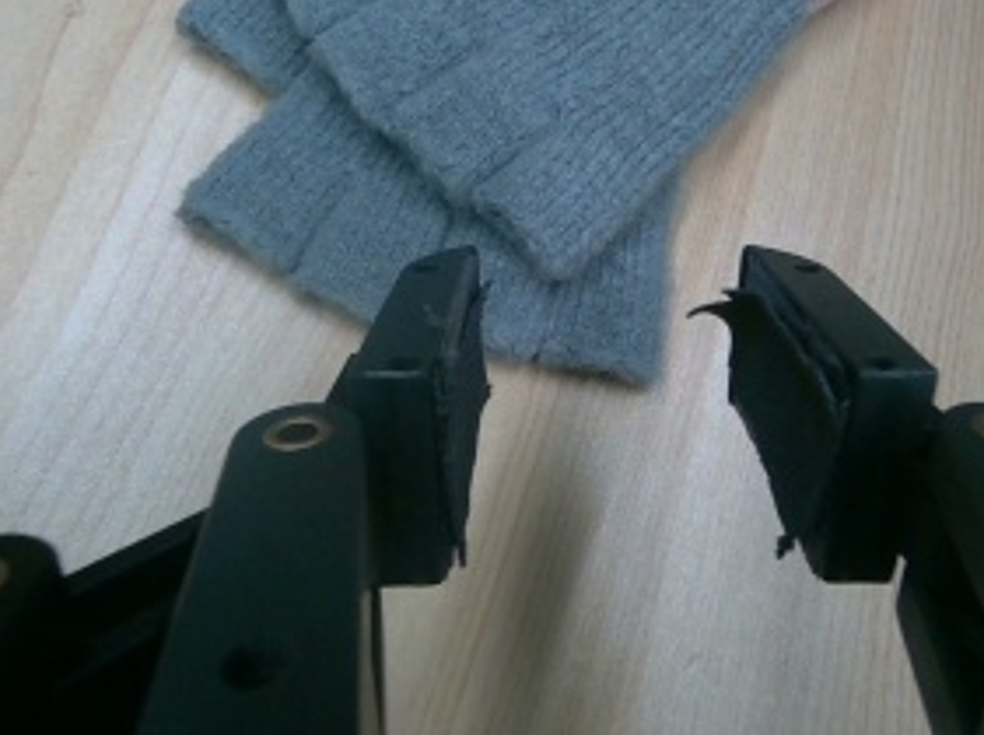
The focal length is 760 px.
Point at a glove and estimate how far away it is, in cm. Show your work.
Location: (316, 194)
Opposite edges: (184, 8), (625, 380)
Size in the image = √((625 - 184)² + (380 - 8)²) = 577 px
Actual size ≈ 12.0 cm
Distance from the camera = focal length · actual size / size in the image = 760 · 12.0 / 577 = 15.8 cm
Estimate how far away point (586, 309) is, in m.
0.15
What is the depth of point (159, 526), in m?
0.13
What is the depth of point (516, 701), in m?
0.13
